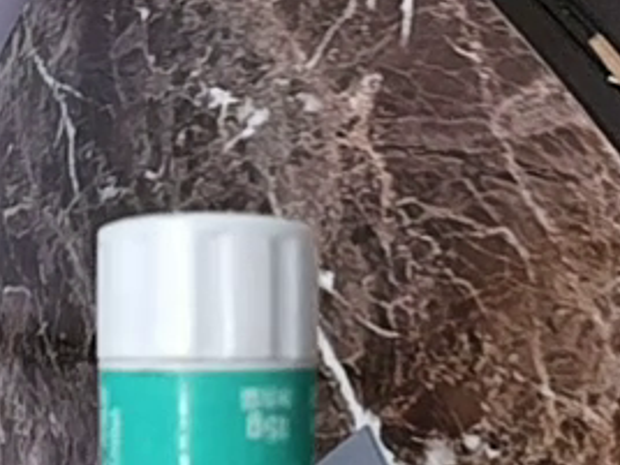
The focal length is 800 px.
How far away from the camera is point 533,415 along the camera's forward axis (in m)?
0.201

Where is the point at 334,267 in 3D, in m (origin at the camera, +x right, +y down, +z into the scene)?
(0.008, 0.011, 0.264)

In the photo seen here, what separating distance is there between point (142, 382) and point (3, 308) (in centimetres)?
42.7

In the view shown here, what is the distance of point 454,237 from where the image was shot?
0.759 ft

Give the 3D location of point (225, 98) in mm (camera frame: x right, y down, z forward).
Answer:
(-34, -56, 325)

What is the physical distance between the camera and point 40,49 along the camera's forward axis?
1.599 feet

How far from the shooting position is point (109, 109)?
39.9 cm

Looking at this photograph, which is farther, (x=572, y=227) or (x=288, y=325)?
(x=572, y=227)

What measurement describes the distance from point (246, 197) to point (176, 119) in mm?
69

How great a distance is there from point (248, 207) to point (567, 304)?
14.0 centimetres

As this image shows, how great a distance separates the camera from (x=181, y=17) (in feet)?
1.195

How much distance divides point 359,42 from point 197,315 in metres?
0.217

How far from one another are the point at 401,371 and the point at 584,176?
79 millimetres

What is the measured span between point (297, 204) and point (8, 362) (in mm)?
253

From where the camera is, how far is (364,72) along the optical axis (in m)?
0.269

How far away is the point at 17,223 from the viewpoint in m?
0.465

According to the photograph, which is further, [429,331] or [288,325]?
[429,331]

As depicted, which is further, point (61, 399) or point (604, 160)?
point (61, 399)

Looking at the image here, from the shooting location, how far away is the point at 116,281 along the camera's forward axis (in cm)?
7.5

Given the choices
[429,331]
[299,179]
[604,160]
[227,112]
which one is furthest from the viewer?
[227,112]

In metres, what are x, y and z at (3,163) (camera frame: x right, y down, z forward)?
(-0.203, -0.049, 0.503)

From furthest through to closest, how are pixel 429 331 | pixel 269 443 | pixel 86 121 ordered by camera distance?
1. pixel 86 121
2. pixel 429 331
3. pixel 269 443

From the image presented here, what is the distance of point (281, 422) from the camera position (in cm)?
7.2
